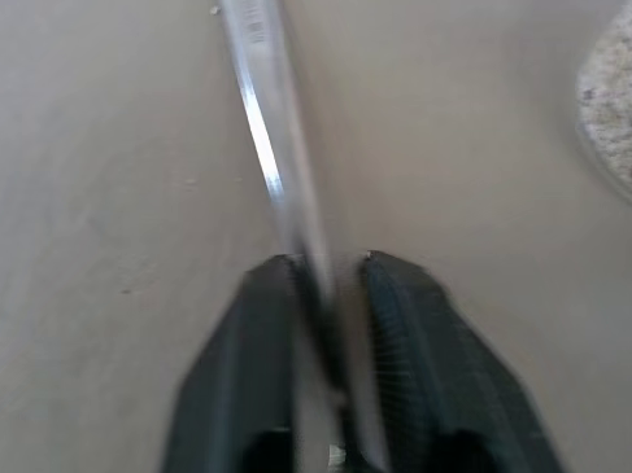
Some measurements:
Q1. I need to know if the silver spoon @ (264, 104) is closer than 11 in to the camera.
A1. Yes

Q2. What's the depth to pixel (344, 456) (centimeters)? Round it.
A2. The depth is 9 cm.

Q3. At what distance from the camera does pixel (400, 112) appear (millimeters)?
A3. I'd estimate 117 mm.

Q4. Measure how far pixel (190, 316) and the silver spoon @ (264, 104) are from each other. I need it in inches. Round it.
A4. My estimate is 2 in.

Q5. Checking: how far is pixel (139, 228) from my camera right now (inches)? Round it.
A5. It's 4 in away.

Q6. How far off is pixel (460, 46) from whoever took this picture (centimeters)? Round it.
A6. Approximately 13 cm.

